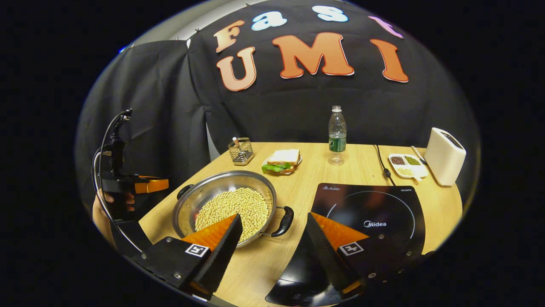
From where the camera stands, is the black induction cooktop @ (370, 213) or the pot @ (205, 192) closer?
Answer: black induction cooktop
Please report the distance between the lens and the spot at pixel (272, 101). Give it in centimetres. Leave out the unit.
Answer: 66.9
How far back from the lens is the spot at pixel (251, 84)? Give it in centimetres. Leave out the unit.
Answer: 61.9
